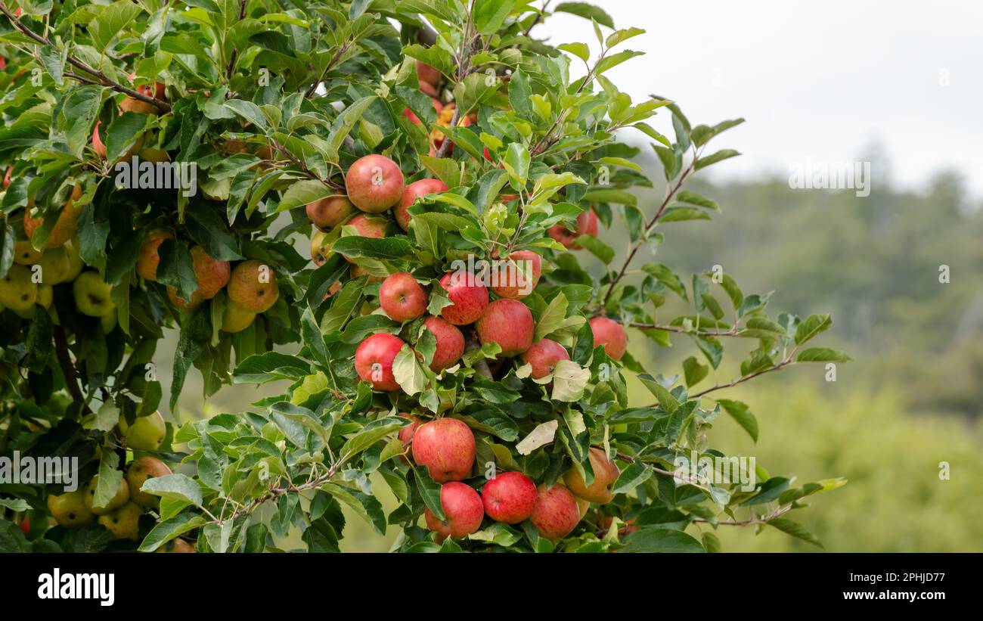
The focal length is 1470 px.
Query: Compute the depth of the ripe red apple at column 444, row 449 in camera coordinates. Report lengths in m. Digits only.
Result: 1.60
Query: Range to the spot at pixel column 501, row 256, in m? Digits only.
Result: 1.60
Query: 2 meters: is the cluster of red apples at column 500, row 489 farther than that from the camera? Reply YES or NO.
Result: NO
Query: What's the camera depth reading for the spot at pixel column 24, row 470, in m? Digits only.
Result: 1.94
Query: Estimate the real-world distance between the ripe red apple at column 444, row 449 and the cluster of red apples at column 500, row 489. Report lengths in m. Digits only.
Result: 0.08
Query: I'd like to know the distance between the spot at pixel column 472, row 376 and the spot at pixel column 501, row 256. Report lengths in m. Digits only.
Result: 0.15
